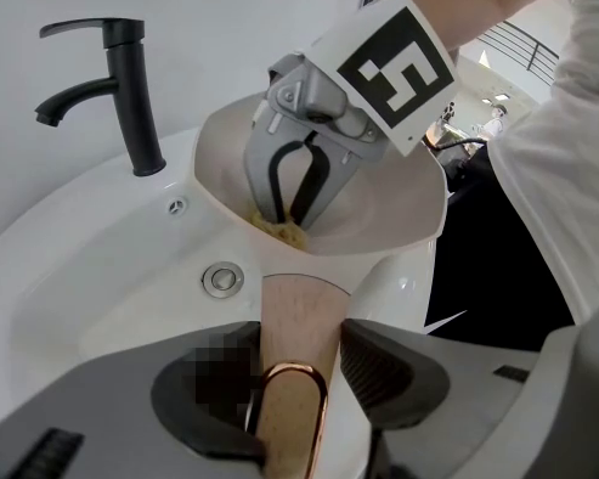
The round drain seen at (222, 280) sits 10.0 inches from the camera.
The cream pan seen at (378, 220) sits 9.4 inches from the camera.
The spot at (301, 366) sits 3.2 inches from the camera.
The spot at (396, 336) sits 2.5 inches from the camera.
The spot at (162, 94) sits 7.6 inches from the camera.
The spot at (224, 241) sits 10.8 inches from the camera.
